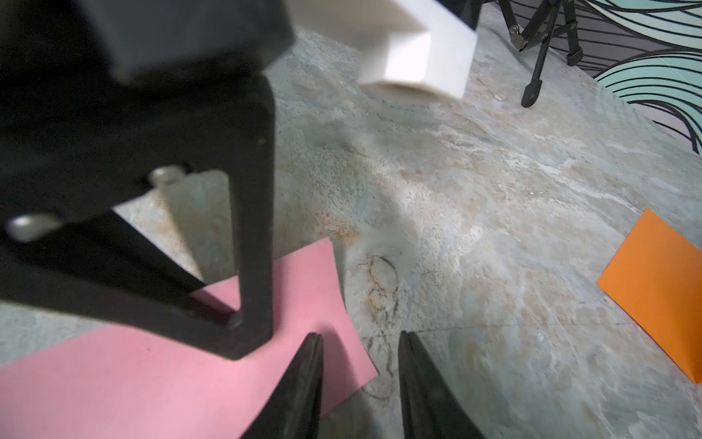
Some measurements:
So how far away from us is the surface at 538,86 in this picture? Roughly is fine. roughly 25 cm
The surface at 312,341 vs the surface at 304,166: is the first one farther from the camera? no
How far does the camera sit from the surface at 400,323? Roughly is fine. roughly 11 cm
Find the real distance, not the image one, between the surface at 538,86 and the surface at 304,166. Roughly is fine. roughly 25 cm
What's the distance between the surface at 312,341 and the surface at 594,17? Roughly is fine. roughly 52 cm
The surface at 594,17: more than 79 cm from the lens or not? no
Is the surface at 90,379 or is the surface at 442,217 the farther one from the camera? the surface at 442,217
